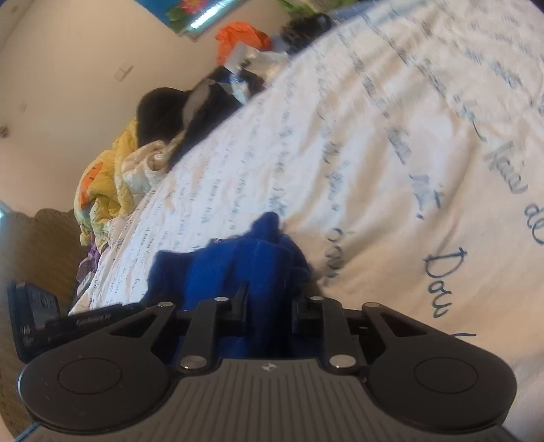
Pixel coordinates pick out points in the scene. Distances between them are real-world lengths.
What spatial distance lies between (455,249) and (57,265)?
1844 millimetres

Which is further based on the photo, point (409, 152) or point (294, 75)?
point (294, 75)

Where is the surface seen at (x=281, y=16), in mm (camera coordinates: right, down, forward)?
(113, -1810, 1644)

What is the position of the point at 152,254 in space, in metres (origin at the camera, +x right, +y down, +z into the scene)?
(-0.201, 0.049, 0.405)

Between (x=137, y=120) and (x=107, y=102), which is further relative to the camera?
(x=107, y=102)

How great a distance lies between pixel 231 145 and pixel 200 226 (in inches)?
6.65

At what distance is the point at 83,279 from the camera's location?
982 millimetres

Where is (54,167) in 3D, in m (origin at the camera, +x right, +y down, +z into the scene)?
(-2.049, -0.565, 1.733)

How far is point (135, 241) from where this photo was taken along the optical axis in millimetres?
549

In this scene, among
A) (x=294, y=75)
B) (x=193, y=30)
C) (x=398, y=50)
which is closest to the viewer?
(x=398, y=50)

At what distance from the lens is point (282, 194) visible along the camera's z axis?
8.81 inches

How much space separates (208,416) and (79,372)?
3.5cm

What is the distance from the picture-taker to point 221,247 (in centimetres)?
16.5

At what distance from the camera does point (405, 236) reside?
0.397 feet

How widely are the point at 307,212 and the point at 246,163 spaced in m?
0.165

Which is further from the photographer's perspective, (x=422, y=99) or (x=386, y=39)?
(x=386, y=39)

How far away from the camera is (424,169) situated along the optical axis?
13.1 cm

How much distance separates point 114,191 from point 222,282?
0.957 metres

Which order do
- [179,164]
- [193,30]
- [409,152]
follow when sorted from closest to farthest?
[409,152]
[179,164]
[193,30]

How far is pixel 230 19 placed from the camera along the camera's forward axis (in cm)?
158.6

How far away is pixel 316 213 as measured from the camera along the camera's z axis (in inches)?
7.06

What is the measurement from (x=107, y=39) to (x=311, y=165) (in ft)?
7.663

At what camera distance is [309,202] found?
0.627 feet
